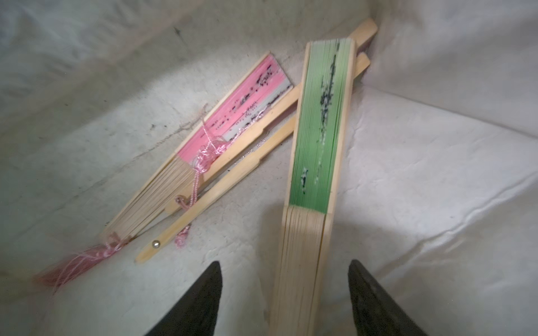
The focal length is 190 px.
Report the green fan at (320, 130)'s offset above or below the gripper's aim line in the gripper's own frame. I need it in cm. up by 6.0cm
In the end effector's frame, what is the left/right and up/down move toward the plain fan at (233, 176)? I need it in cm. left by 2.9cm, then up by 2.8cm
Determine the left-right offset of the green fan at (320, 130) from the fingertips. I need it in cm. right by 2.1cm
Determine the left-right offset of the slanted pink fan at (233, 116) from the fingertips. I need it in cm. left by 2.8cm
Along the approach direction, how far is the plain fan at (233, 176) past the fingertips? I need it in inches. approx. 1.6in
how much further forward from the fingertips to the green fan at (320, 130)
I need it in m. approx. 0.030m
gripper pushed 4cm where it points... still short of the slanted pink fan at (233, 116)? yes
